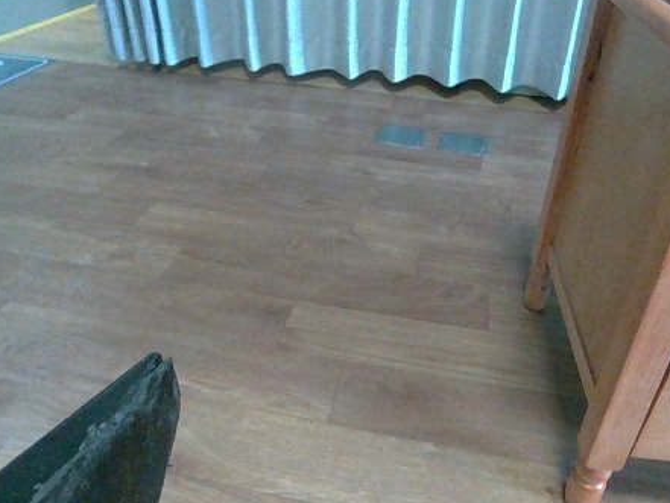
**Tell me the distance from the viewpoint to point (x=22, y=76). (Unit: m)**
about 1.90 m

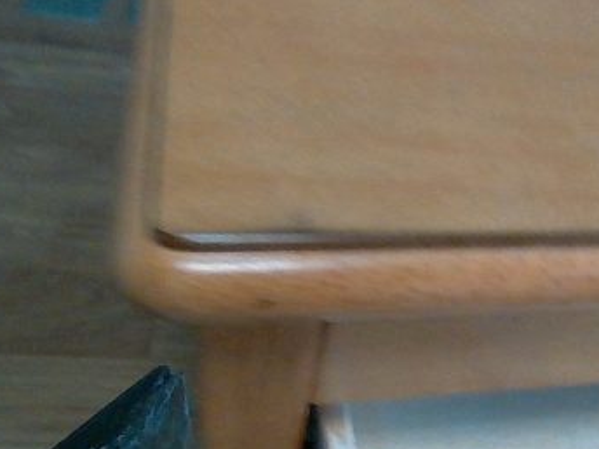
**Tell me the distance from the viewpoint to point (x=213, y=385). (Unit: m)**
about 0.22 m

